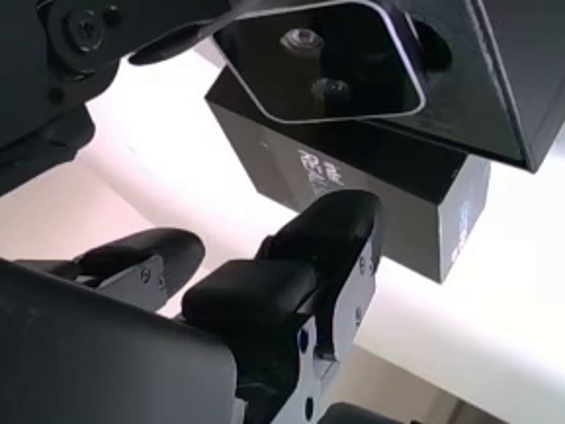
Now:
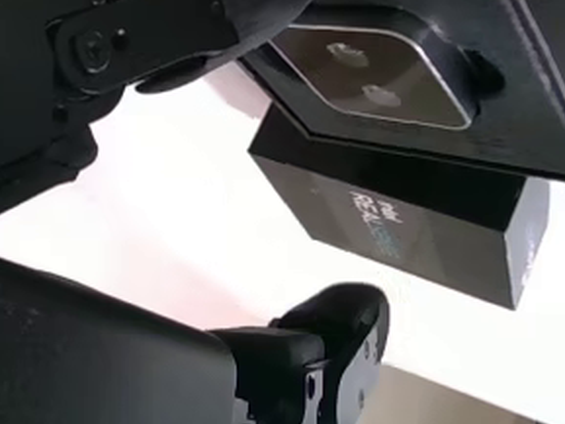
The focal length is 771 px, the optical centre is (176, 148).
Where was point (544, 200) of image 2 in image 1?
[484, 176]
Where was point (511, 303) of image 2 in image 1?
[438, 278]
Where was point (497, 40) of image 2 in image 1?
[448, 15]
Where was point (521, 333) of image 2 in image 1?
[448, 308]
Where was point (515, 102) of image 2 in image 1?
[459, 79]
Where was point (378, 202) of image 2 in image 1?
[323, 163]
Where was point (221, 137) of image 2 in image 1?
[185, 83]
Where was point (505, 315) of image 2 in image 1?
[434, 286]
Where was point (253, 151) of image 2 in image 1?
[209, 98]
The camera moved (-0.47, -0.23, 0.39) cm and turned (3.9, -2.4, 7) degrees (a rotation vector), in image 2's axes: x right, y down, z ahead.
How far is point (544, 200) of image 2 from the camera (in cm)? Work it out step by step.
Match in image 1: (484, 176)
Lens distortion: small
Without the rotation = (484, 176) rotated by (-3.9, 2.4, -7) degrees = (527, 189)
Parallax in x = 527 − 544 = -17 px
Pixels from centre = 527 − 176 = 351 px
Depth = (focal length × move right − pixels from centre × move ahead) / parallax = (771 × (-0.47) − 351 × 0.39) / (-17) = (-362.37 − 136.89) / (-17) = -499.26 / (-17) = 29.4 cm
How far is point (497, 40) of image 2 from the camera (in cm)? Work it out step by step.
Match in image 1: (448, 15)
Lens distortion: small
Without the rotation = (448, 15) rotated by (-3.9, 2.4, -7) degrees = (466, 33)
Parallax in x = 466 − 497 = -31 px
Pixels from centre = 466 − 176 = 290 px
Depth = (focal length × move right − pixels from centre × move ahead) / parallax = (771 × (-0.47) − 290 × 0.39) / (-31) = (-362.37 − 113.1) / (-31) = -475.47 / (-31) = 15.3 cm
